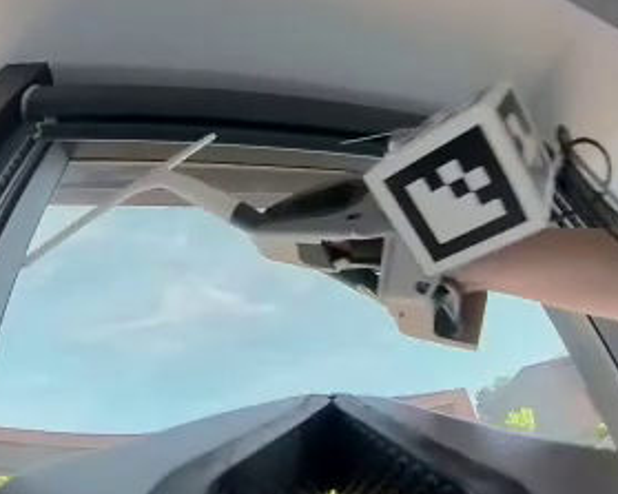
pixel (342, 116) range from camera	443 mm
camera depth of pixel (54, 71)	368 mm
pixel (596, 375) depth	424 mm
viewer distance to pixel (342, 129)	435 mm
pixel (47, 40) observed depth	336 mm
